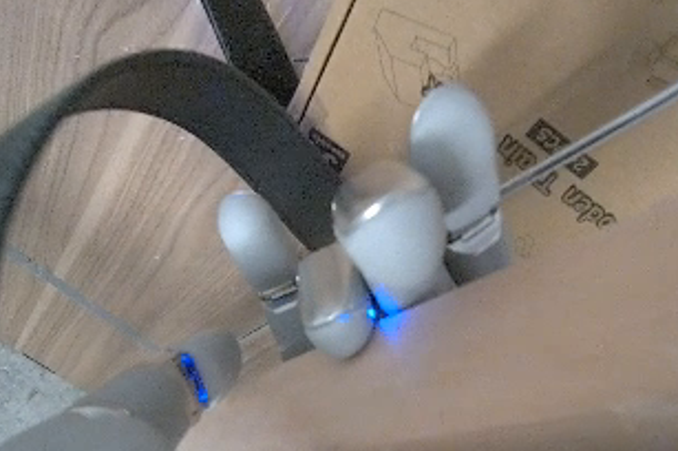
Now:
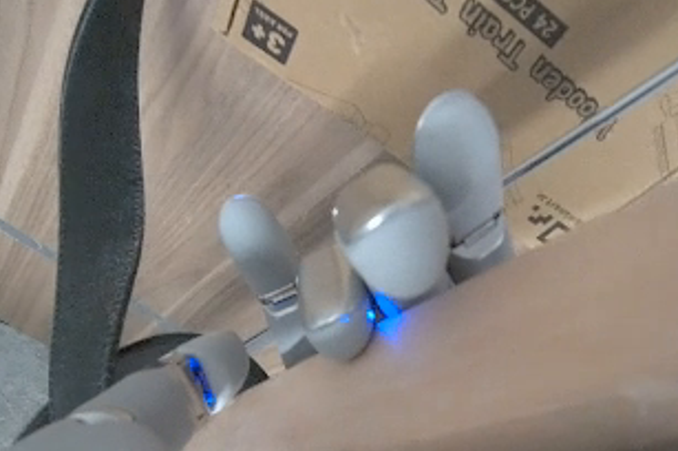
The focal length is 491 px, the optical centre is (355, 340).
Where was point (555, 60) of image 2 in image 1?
[586, 189]
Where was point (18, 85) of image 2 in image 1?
[91, 170]
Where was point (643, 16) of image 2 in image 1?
[669, 159]
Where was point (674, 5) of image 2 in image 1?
out of view
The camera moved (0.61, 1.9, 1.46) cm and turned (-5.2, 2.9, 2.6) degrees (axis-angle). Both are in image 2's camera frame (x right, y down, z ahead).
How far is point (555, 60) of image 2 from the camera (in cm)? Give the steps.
Match in image 1: (586, 189)
Lens distortion: small, but non-square pixels can throw off triangulation
Estimated depth ≈ 19.3 cm
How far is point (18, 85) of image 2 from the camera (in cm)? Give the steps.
Match in image 1: (91, 170)
Lens distortion: small, but non-square pixels can throw off triangulation
Estimated depth ≈ 34.1 cm
